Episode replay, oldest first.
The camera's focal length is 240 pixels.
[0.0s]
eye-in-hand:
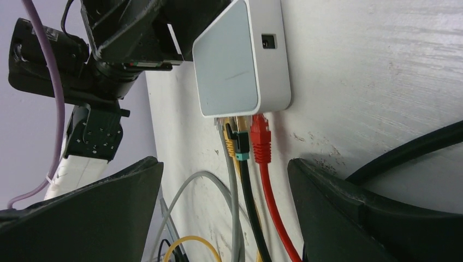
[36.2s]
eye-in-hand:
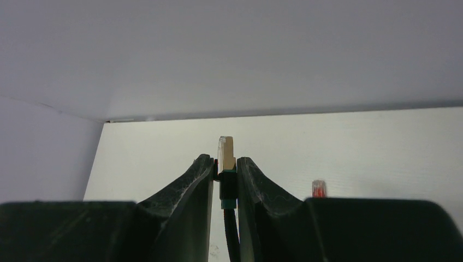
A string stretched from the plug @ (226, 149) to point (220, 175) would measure 0.018 m.
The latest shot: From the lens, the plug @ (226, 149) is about 0.145 m away.
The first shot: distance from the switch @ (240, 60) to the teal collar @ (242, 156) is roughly 0.070 m
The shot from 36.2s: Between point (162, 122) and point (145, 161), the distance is 0.099 m.
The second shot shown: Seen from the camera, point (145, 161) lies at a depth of 0.553 m.
